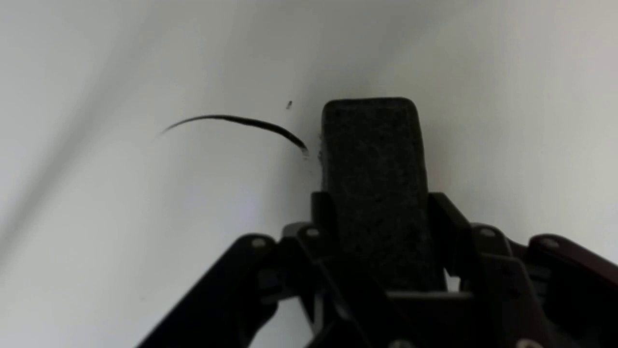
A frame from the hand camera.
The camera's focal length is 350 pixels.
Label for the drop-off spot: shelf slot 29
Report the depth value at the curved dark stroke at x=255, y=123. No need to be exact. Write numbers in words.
Twenty-one centimetres
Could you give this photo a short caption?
Gripper with a dark block beside a curved mark
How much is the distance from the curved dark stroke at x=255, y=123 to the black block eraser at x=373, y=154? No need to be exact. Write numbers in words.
Eight centimetres
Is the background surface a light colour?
Yes, it is.
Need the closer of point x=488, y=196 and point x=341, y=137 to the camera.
Point x=341, y=137
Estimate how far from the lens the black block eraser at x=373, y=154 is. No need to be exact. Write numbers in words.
Sixteen centimetres
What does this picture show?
A black gripper holds a dark rectangular block against a pale, smooth surface with a thin curved black mark on it.
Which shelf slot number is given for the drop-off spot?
The drop-off spot is shelf slot 29.
